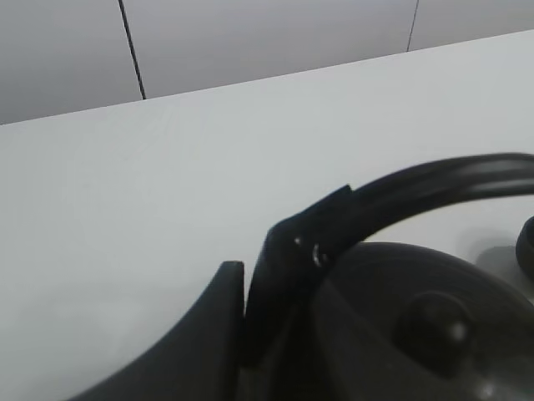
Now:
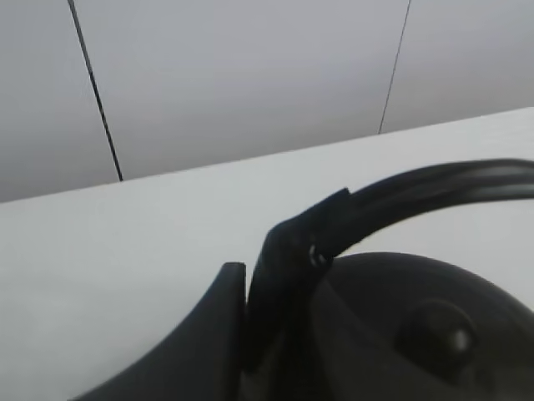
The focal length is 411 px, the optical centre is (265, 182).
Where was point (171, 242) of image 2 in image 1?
[192, 142]
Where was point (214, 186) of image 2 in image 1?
[233, 97]
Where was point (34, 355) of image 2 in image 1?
[58, 235]
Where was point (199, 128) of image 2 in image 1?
[214, 42]
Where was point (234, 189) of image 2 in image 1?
[254, 98]
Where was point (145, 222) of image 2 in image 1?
[164, 127]
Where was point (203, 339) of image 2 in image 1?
on the gripper
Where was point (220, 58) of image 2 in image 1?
out of view
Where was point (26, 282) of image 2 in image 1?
[44, 177]
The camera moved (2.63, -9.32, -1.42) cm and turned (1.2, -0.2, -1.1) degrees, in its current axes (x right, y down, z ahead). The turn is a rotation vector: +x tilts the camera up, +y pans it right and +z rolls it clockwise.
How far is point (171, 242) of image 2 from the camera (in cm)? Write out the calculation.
Same point in image 1: (192, 142)
Lens distortion: small
Without the rotation = (192, 142) rotated by (-1.2, 0.2, 1.1) degrees = (194, 149)
Disparity in y = 149 - 242 = -93 px
Pixels from centre = 149 - 182 = -33 px
Depth = (focal length · move down - pixels from centre · move ahead) / disparity = (411 · (-9.32) - (-33) · (-1.42)) / (-93) = (-3830.52 - 46.86) / (-93) = -3877.38 / (-93) = 41.7 cm
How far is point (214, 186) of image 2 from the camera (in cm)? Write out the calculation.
Same point in image 1: (233, 97)
Lens distortion: small
Without the rotation = (233, 97) rotated by (-1.2, 0.2, 1.1) degrees = (236, 105)
Disparity in y = 105 - 186 = -81 px
Pixels from centre = 105 - 182 = -77 px
Depth = (focal length · move down - pixels from centre · move ahead) / disparity = (411 · (-9.32) - (-77) · (-1.42)) / (-81) = (-3830.52 - 109.34) / (-81) = -3939.86 / (-81) = 48.6 cm
